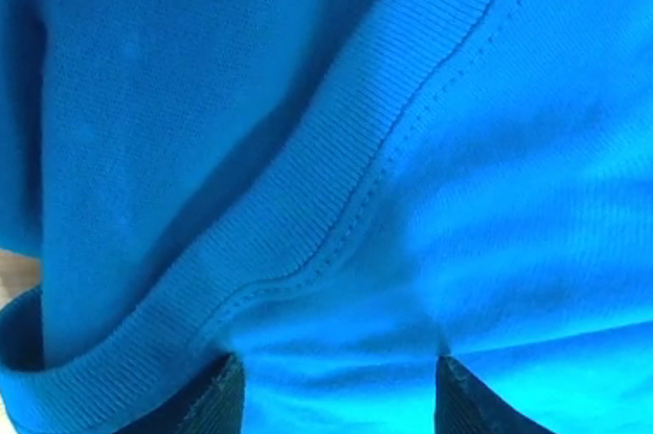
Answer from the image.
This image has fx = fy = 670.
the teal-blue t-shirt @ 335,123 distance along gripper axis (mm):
6
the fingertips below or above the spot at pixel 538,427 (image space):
above
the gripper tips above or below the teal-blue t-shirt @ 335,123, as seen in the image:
below
